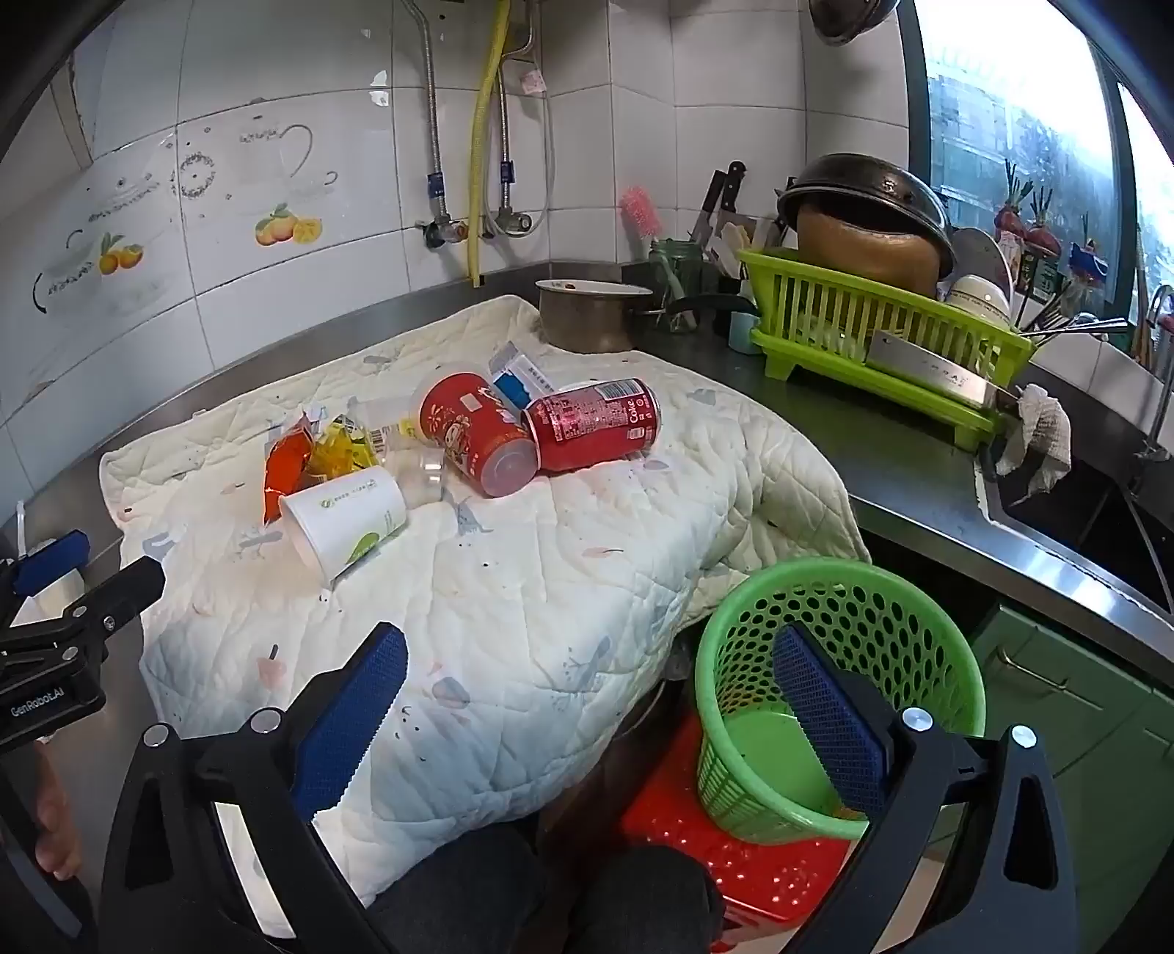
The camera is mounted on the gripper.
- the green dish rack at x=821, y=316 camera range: 49.4 cm
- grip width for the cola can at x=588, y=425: 6.6 cm
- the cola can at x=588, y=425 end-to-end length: 11.0 cm
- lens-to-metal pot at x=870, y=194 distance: 36.2 cm
